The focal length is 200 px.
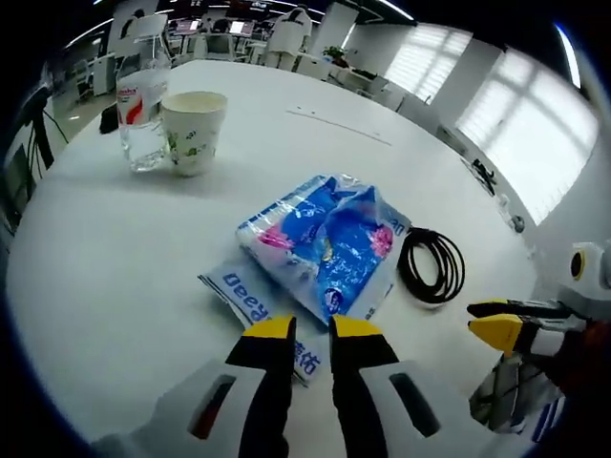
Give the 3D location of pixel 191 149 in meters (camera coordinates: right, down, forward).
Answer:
(-0.116, -0.075, 0.159)

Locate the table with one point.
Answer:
[115,258]

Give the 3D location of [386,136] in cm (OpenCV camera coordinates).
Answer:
(21.6, -26.4, 51.8)

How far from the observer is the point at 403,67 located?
9.550 feet

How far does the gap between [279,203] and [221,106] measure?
12.0cm

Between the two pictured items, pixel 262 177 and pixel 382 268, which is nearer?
pixel 382 268

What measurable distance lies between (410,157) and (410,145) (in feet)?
0.467

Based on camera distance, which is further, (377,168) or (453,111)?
(453,111)

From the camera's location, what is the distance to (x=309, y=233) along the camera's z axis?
6.35 inches

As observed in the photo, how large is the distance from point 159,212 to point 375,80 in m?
3.517

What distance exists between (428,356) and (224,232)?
0.794 ft

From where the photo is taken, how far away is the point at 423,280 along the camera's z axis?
220 millimetres

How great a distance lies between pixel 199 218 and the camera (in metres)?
0.165

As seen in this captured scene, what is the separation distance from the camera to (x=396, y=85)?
316.6 centimetres

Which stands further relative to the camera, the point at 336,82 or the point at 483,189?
the point at 336,82

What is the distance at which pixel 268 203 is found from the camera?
206 mm

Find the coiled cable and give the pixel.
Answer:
(431, 267)

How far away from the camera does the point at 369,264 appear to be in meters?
0.187

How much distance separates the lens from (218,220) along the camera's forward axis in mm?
172

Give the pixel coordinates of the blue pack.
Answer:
[325, 243]
